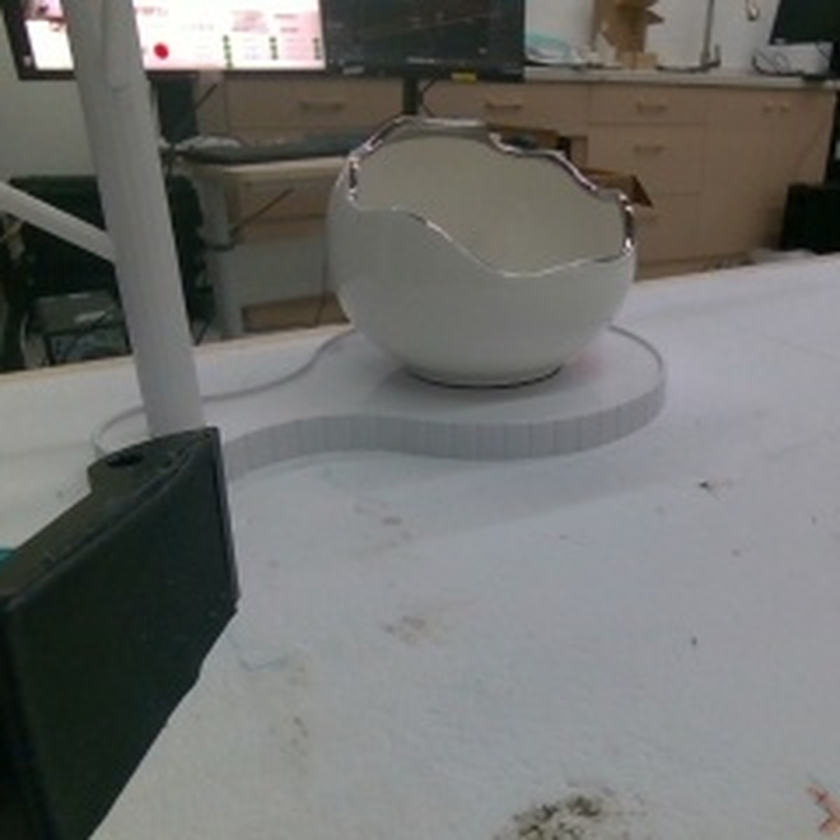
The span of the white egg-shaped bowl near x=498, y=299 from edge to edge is one hundred twenty-four millimetres.
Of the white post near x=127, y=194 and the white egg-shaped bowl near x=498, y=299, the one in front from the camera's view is the white post.
